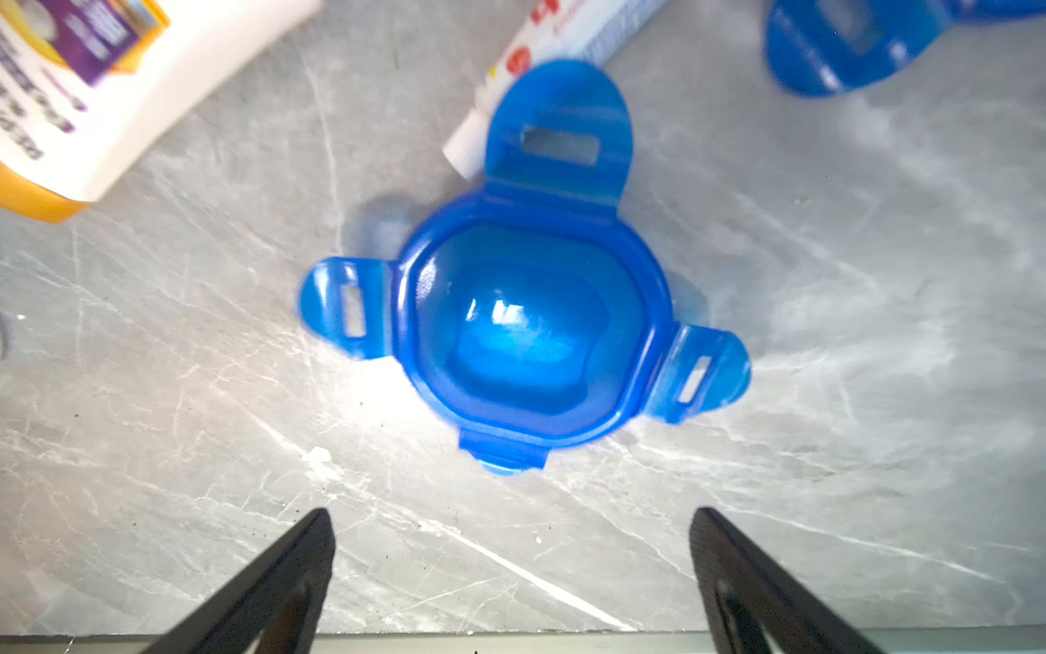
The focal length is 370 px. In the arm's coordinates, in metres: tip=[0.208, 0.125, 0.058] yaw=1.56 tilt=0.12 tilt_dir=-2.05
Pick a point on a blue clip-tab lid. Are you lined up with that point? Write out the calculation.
Blue clip-tab lid: pixel (531, 329)
Spot straight below the gripper: (524, 437)
Error right in the image ≈ 0.002 m
Error up in the image ≈ 0.038 m
Image right, in the arm's axes = (cos(yaw), sin(yaw)) = (cos(1.56), sin(1.56)) = (0.011, 1.000)
Image up, in the arm's axes = (-sin(yaw), cos(yaw)) = (-1.000, 0.011)
Move = error right × image right + error up × image up = 0.002 × (0.011, 1.000) + 0.038 × (-1.000, 0.011) = (-0.038, 0.002) m
Target = tip + move = (0.208, 0.125) + (-0.038, 0.002) = (0.170, 0.127) m
Distance to move = √((-0.038)² + 0.002²) = 0.038 m
Lined up (within 0.02 m)? 0.038 ≥ 0.02, so no
